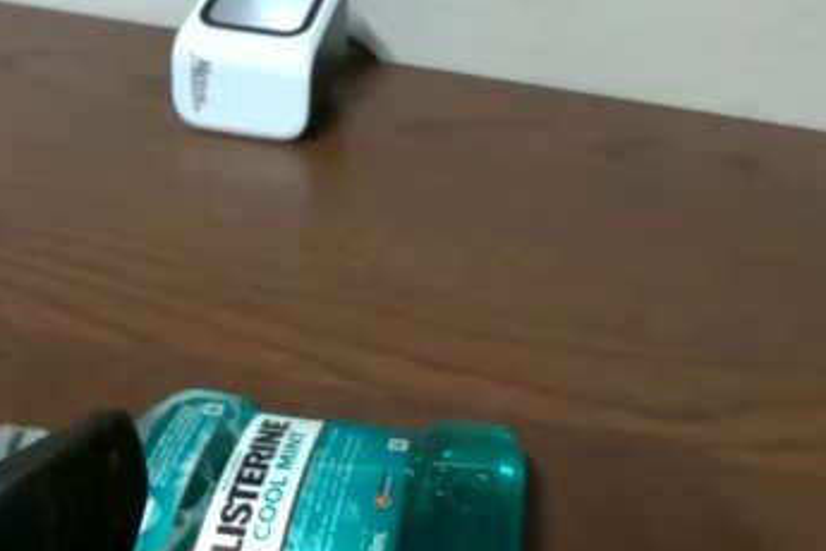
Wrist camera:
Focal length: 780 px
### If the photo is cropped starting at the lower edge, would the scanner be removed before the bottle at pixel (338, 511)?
no

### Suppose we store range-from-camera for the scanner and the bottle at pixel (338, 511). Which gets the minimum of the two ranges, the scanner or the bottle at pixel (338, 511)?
the bottle

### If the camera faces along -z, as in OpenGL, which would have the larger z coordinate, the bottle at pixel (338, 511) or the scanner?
the bottle

